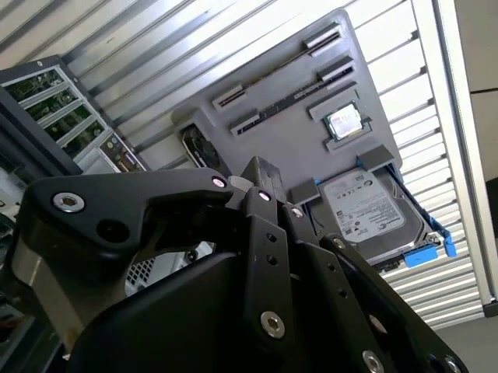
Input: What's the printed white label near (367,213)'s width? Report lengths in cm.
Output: Around 6.0cm.
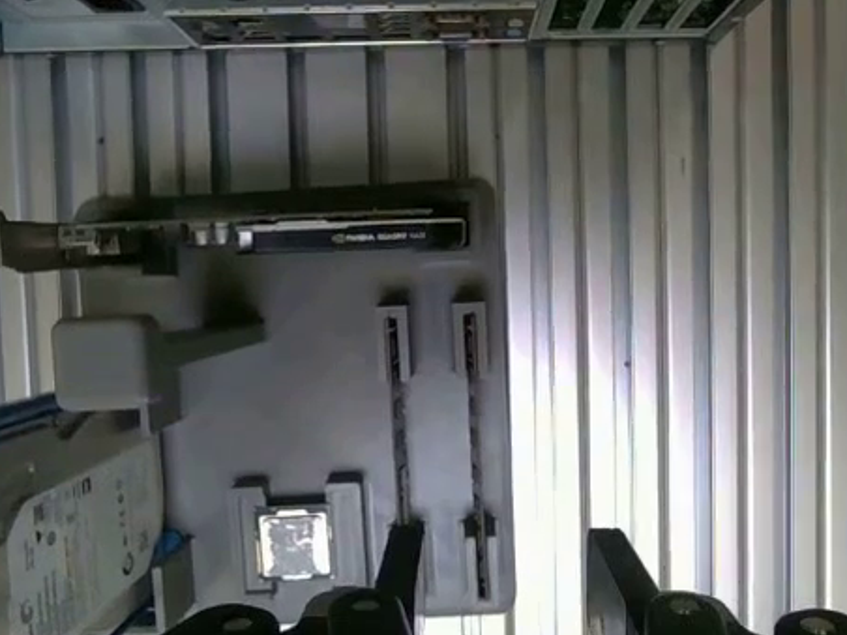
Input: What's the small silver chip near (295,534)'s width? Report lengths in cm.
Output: Around 3.4cm.
